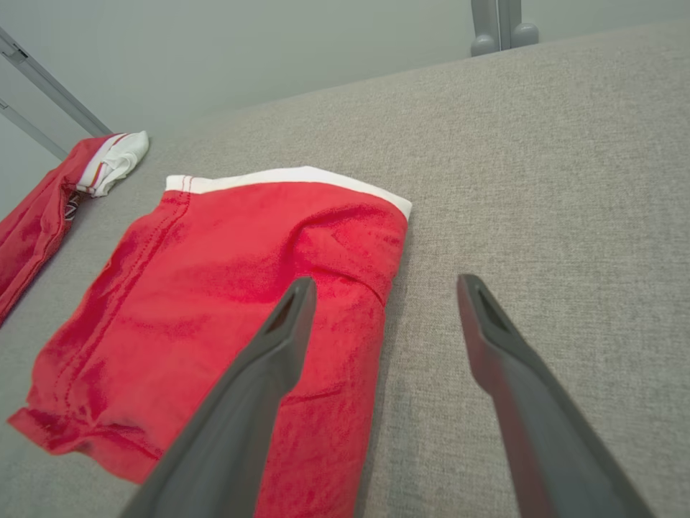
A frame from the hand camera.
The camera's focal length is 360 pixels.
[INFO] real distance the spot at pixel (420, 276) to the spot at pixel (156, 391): 5.2in
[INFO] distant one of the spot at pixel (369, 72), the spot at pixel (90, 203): the spot at pixel (369, 72)
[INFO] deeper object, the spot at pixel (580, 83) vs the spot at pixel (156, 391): the spot at pixel (580, 83)
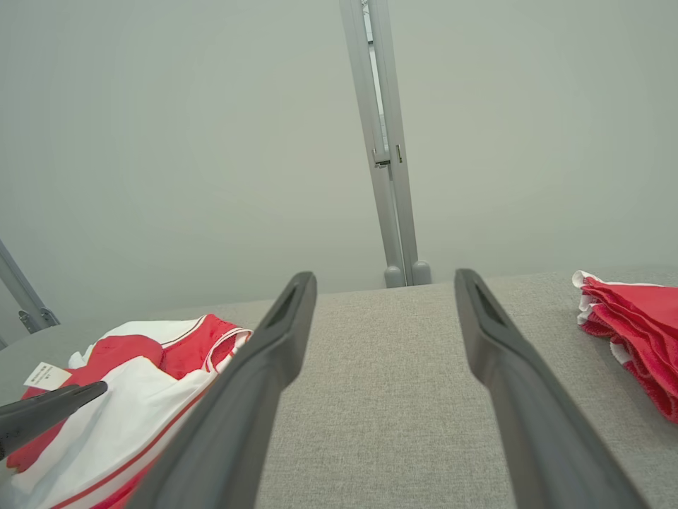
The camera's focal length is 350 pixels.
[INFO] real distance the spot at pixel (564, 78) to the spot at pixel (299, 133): 19.7in
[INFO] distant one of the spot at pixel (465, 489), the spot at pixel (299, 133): the spot at pixel (299, 133)
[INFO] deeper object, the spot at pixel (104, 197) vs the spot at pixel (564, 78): the spot at pixel (104, 197)
